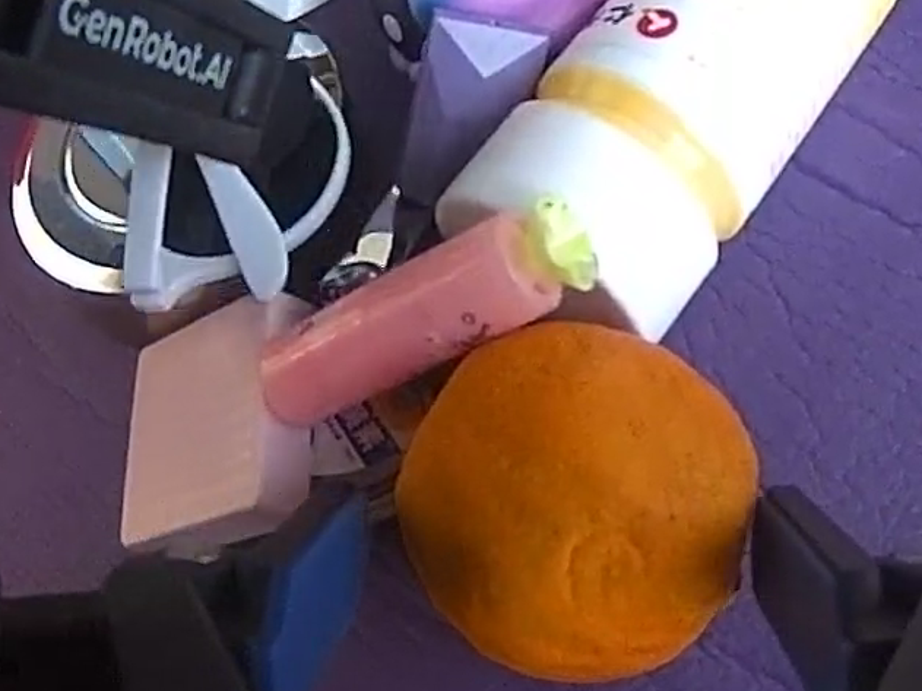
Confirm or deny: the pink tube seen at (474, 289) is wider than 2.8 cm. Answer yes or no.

no

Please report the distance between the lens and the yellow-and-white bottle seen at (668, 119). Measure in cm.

18.0 cm

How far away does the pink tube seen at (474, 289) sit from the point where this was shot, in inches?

6.5 in

